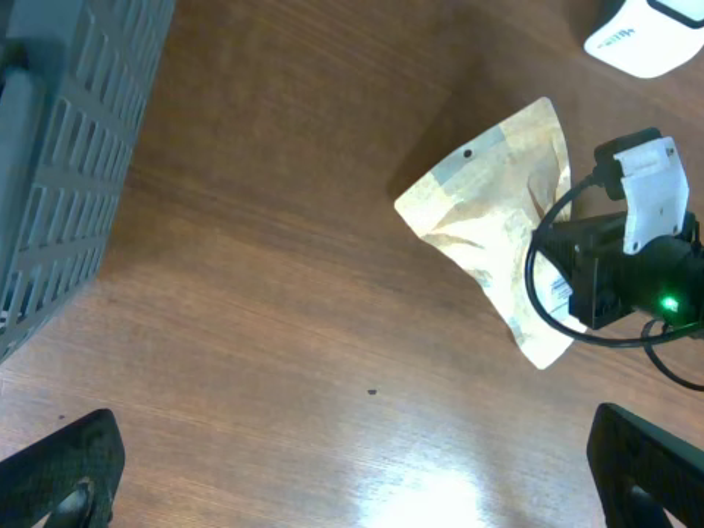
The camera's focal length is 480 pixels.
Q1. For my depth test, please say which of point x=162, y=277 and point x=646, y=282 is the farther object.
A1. Point x=162, y=277.

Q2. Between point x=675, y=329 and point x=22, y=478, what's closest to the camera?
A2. Point x=22, y=478.

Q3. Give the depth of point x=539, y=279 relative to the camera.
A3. Roughly 438 millimetres.

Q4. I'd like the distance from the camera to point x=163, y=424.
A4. Roughly 420 millimetres.

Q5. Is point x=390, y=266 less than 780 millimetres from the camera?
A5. Yes.

